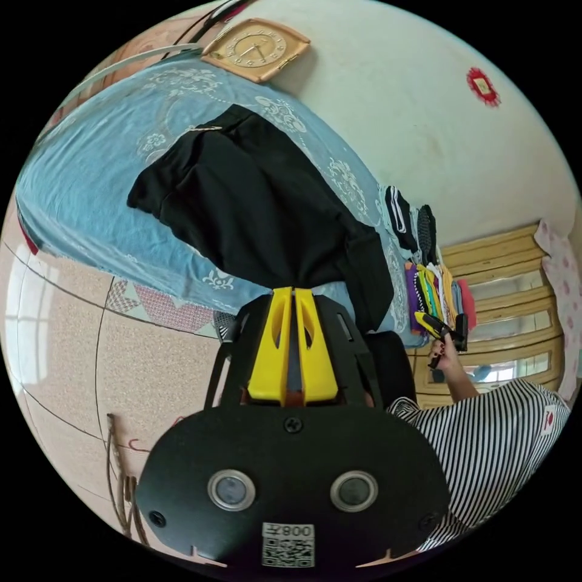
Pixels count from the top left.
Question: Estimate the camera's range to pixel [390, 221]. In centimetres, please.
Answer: 97.0

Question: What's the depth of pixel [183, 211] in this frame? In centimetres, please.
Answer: 22.8

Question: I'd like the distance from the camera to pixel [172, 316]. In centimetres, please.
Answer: 74.4

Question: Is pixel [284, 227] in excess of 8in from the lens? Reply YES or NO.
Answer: YES

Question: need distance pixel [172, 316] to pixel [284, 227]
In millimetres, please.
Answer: 763

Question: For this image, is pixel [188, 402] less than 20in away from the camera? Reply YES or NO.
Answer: NO

